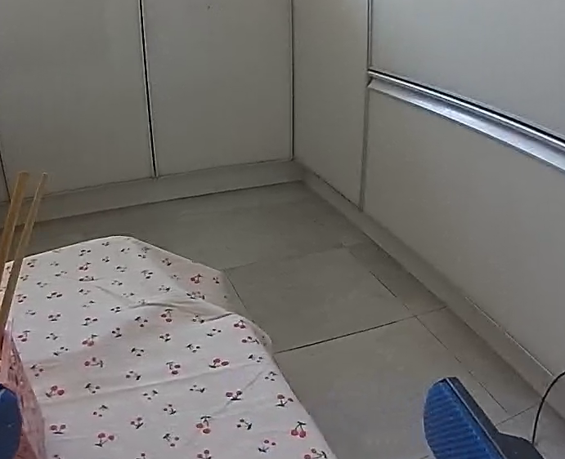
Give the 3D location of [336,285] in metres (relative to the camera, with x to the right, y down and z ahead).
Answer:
(0.113, 0.116, 1.044)

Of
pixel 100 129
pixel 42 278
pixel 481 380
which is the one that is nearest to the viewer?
pixel 42 278

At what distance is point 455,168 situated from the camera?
82.2 cm

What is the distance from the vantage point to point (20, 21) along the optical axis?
1021mm

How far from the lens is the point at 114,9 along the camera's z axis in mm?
1104

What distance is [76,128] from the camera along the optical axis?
1195 millimetres

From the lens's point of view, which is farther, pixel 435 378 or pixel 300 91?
pixel 300 91

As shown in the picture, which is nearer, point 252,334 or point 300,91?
point 252,334

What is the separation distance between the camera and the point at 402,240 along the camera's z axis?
1.018 metres

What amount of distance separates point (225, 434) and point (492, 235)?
1.854 feet

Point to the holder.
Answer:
(29, 420)

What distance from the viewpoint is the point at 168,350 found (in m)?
0.460

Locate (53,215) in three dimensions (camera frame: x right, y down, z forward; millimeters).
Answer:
(-622, -43, 1277)

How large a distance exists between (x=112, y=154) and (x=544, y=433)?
116.8 cm

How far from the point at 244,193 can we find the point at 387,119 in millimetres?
583

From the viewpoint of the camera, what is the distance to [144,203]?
1372 mm

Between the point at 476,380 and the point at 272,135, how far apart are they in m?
0.896

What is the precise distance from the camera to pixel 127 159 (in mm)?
1291
